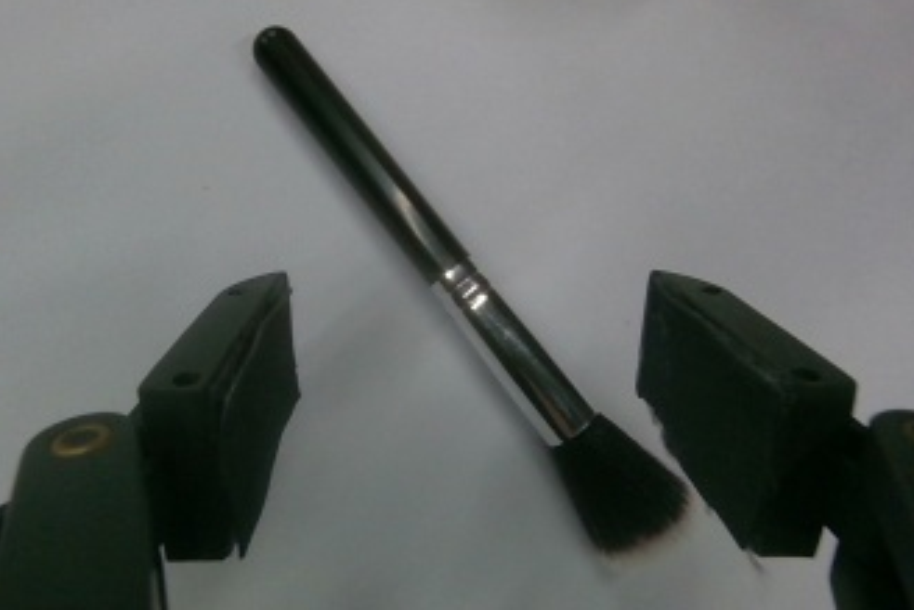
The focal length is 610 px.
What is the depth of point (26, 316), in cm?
12.8
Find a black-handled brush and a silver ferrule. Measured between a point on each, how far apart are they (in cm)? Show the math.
Black-handled brush: at (625, 491), depth ≈ 13.3 cm
Silver ferrule: at (541, 394), depth ≈ 13.5 cm
Difference across the image ≈ 2.8 cm
Depth difference = 13.5 - 13.3 = 0.2 cm
Distance = √(difference across the image² + depth difference²) = √(2.8² + 0.2²) = 2.8 cm
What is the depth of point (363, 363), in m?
0.139
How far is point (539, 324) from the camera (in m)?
0.149
